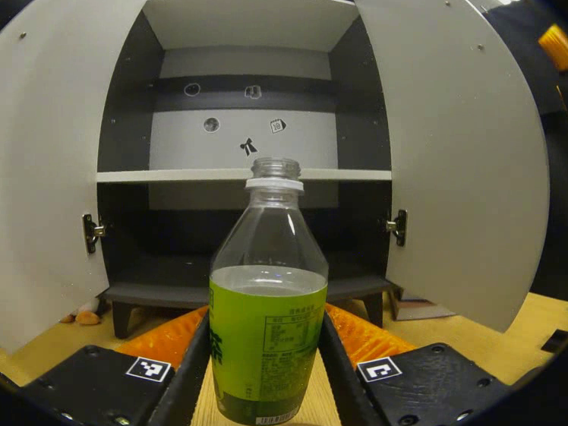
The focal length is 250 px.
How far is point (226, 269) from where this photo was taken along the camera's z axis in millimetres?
104

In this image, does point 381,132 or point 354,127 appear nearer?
point 381,132

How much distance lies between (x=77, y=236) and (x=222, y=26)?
57.8 centimetres

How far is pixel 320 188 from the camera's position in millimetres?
554

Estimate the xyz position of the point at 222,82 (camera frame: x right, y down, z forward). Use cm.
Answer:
(-14.5, -36.3, 50.1)

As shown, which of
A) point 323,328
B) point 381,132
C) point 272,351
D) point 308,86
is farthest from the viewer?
point 308,86

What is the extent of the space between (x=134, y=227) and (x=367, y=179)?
422mm

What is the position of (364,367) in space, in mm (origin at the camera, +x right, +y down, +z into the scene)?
(32, 67, 71)

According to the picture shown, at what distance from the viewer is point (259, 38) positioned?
46.4cm

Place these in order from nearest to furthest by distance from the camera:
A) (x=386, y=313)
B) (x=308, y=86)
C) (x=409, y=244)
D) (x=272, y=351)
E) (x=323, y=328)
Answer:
(x=272, y=351)
(x=323, y=328)
(x=409, y=244)
(x=386, y=313)
(x=308, y=86)

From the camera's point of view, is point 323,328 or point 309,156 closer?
point 323,328

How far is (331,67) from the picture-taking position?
53.6cm

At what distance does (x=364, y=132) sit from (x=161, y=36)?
1.830 ft

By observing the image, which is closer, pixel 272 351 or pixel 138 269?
pixel 272 351

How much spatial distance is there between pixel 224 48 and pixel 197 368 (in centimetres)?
70.5

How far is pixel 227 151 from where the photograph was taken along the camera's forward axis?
1.748 ft

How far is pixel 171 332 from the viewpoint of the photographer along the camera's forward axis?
0.337 ft

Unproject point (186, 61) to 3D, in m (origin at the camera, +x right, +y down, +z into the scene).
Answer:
(-0.246, -0.441, 0.473)

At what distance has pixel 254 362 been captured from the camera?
0.308 feet

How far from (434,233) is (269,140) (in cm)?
42.4

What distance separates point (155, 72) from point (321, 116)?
442 millimetres

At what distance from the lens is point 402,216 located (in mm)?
323

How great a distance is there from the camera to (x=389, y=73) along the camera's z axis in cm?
30.9
